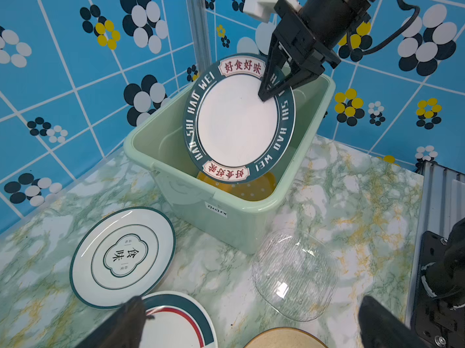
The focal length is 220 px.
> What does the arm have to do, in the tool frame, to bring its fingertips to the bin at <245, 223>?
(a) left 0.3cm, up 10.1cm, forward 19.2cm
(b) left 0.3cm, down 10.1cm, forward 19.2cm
(b)
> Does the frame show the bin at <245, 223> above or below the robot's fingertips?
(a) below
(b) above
(b)
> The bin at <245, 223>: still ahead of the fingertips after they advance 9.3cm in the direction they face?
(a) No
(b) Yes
(b)
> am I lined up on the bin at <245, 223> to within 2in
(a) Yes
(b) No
(b)
